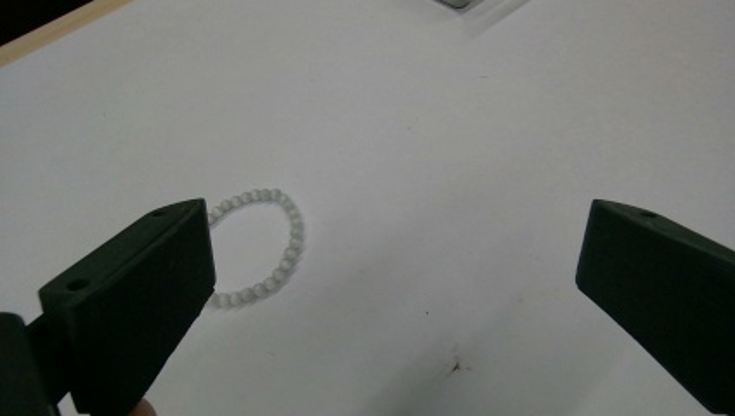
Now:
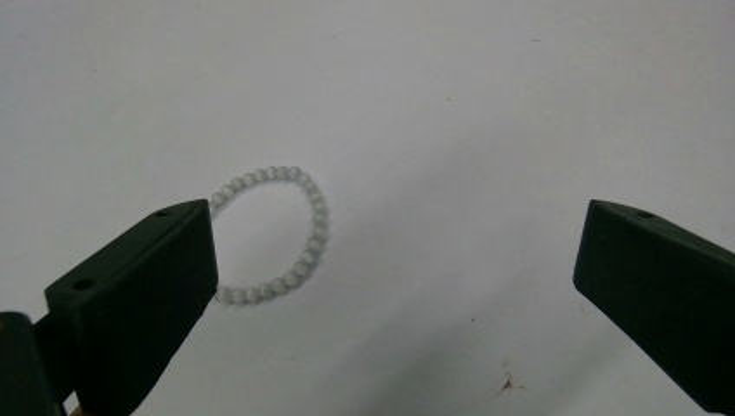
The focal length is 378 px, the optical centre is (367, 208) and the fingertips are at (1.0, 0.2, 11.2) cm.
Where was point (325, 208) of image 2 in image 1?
[301, 223]
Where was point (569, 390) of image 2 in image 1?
[509, 370]
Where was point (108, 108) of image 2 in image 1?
[114, 146]
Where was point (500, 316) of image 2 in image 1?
[454, 310]
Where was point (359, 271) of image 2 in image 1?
[330, 275]
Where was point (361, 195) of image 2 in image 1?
[333, 211]
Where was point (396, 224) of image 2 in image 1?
[363, 234]
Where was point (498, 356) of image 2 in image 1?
[448, 343]
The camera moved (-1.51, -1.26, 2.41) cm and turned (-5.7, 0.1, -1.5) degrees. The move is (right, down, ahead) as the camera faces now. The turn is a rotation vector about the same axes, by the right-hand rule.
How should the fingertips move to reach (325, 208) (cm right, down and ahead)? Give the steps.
In image 1: (301, 223)
Lens distortion: small
With the camera's turn undone = (301, 223) rotated by (5.7, -0.1, 1.5) degrees = (300, 184)
Disparity in x = 300 − 325 = -25 px
Pixels from centre = 300 − 367 = -67 px
Depth = (focal length × move right − pixels from centre × move ahead) ÷ disparity = (378 × (-1.51) − (-67) × 2.41) ÷ (-25) = (-570.78 − (-161.47)) ÷ (-25) = -409.31 ÷ (-25) = 16.4 cm
Right of the camera = (x − centre x) × depth ÷ focal length = (325 − 367) × 16.4 ÷ 378 = -1.8 cm
Down from the camera = (y − centre y) × depth ÷ focal length = (208 − 208) × 16.4 ÷ 378 = 0.0 cm
From the fingertips = (right, down, depth) − fingertips = (-1.8, 0.0, 16.4) − (1.0, 0.2, 11.2) = (-2.8, -0.2, 5.2) cm
Between the fingers? no
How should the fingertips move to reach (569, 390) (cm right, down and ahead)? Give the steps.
In image 1: (509, 370)
Lens distortion: small
With the camera's turn undone = (509, 370) rotated by (5.7, -0.1, 1.5) degrees = (499, 331)
Disparity in x = 499 − 569 = -70 px
Pixels from centre = 499 − 367 = 132 px
Depth = (focal length × move right − pixels from centre × move ahead) ÷ disparity = (378 × (-1.51) − 132 × 2.41) ÷ (-70) = (-570.78 − 318.12) ÷ (-70) = -888.9 ÷ (-70) = 12.7 cm
Right of the camera = (x − centre x) × depth ÷ focal length = (569 − 367) × 12.7 ÷ 378 = 6.8 cm
Down from the camera = (y − centre y) × depth ÷ focal length = (390 − 208) × 12.7 ÷ 378 = 6.1 cm
From the fingertips = (right, down, depth) − fingertips = (6.8, 6.1, 12.7) − (1.0, 0.2, 11.2) = (5.8, 5.9, 1.5) cm
Between the fingers? no
